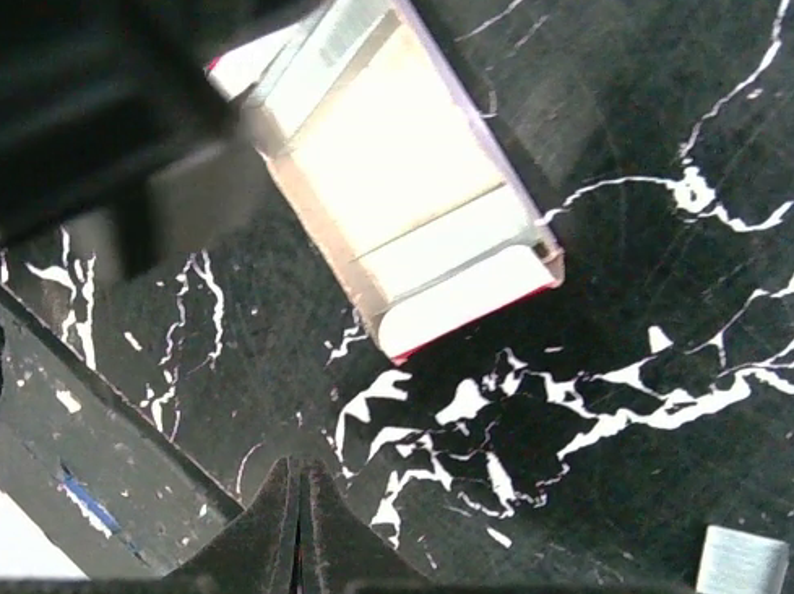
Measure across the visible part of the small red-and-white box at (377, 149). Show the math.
True span ~ 6.6 cm
Edge pixels: (303, 28), (481, 317)
Span in pixels = sqrt((481 - 303)**2 + (317 - 28)**2) = 339 px
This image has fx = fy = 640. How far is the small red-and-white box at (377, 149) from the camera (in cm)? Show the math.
Distance = focal length * true span / span in pixels = 640 * 6.6 / 339 = 12.5 cm
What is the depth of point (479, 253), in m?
0.119
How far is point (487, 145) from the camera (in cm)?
11.2
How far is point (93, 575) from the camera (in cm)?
30.9
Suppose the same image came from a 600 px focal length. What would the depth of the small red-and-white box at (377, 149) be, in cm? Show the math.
Distance = focal length * true span / span in pixels = 600 * 6.6 / 339 = 11.7 cm
